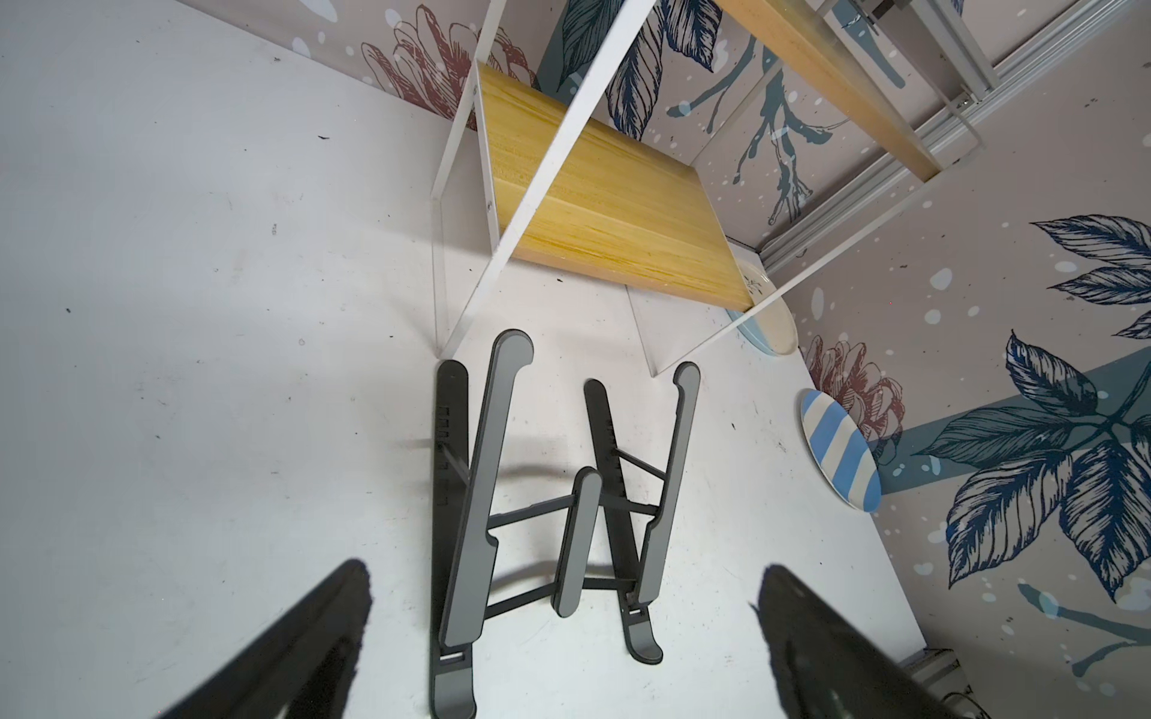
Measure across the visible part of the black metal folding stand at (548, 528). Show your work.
True size ≈ 20.2 cm
Opposite edges: (433, 521), (669, 536)
Apparent size = √((669 - 433)² + (536 - 521)²) = 236 px
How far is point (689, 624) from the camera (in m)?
0.40
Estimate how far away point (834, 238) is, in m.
0.85
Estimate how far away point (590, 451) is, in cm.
43.3
